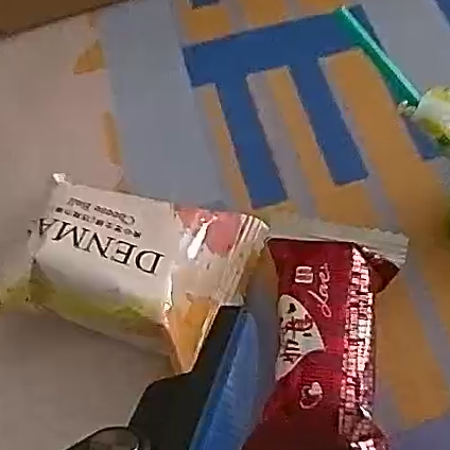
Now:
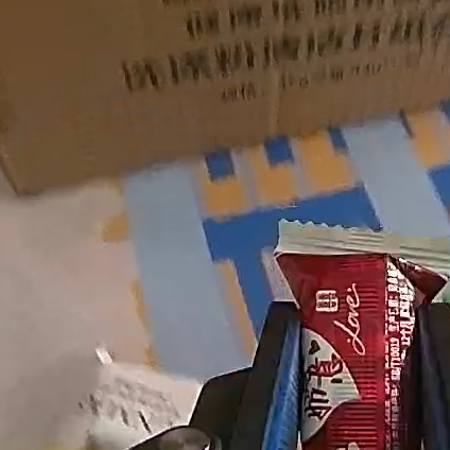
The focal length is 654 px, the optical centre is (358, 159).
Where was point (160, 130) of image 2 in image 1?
out of view
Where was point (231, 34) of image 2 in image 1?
out of view
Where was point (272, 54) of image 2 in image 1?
out of view
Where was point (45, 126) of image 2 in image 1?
out of view
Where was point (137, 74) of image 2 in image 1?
out of view
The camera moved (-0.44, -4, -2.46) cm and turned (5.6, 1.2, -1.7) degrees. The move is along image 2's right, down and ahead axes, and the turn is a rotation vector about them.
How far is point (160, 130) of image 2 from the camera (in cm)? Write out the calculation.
In image 1: out of view, so can't triangulate
Estimated depth ≈ 22.0 cm
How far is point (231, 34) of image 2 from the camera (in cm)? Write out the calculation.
In image 1: out of view, so can't triangulate
Estimated depth ≈ 19.4 cm
